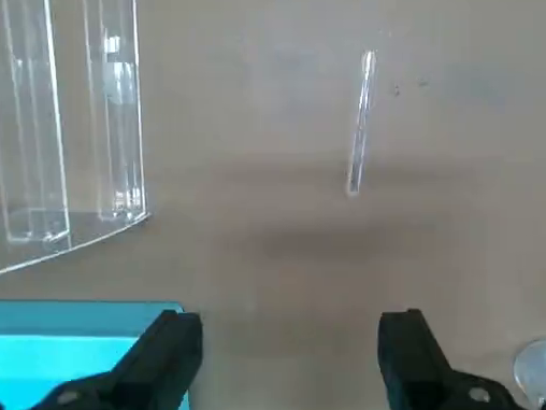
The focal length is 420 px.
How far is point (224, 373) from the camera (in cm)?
57.8
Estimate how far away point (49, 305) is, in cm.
54.5
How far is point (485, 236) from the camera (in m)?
0.540
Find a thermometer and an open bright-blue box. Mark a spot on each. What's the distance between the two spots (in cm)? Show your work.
Thermometer: at (359, 123), depth ≈ 50.8 cm
Open bright-blue box: at (70, 356), depth ≈ 56.7 cm
Offset in the image plane ≈ 50.0 cm
Depth offset = 56.7 − 50.8 = 5.9 cm
Total distance = √(offset in the image plane² + depth offset²) = √(50.0² + 5.9²) = 50.3 cm
